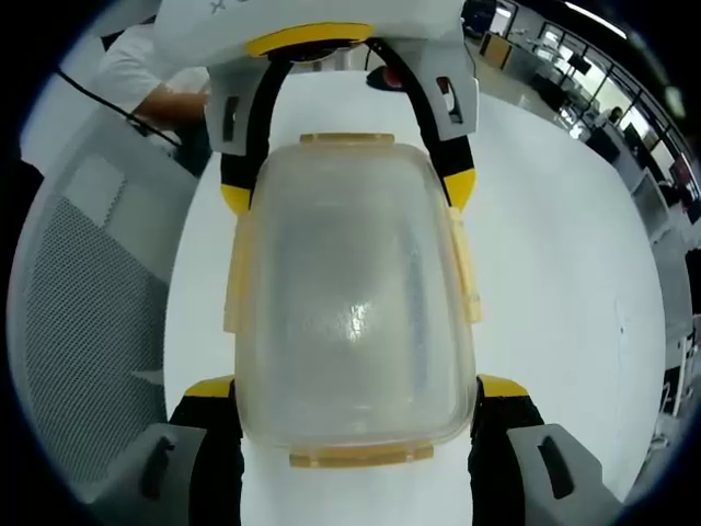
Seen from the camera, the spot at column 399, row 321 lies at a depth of 10.0 centimeters.
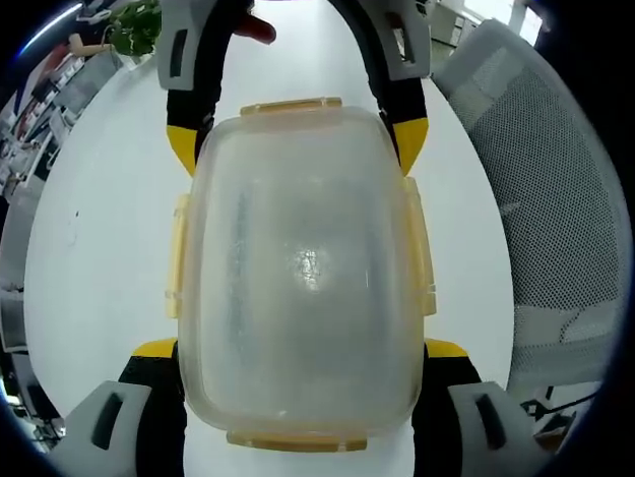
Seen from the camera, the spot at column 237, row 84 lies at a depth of 23.0 centimeters.
